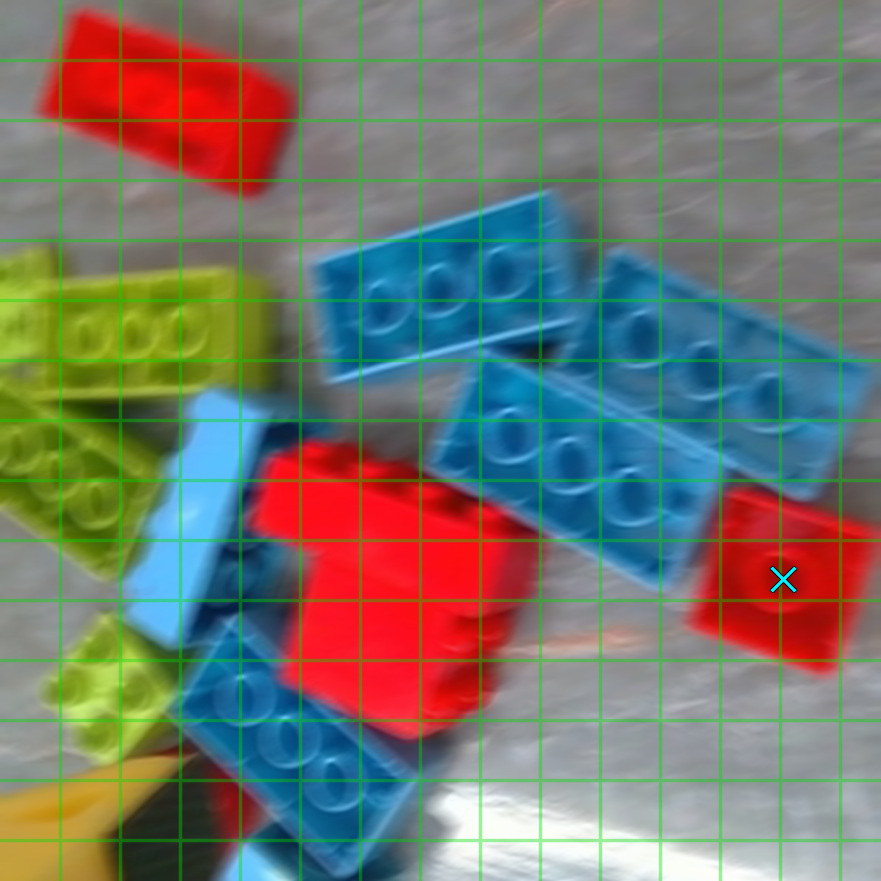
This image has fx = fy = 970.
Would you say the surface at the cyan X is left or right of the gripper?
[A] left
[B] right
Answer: B
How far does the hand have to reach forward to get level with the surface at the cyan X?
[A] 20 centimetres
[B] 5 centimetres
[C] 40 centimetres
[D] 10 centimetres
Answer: D
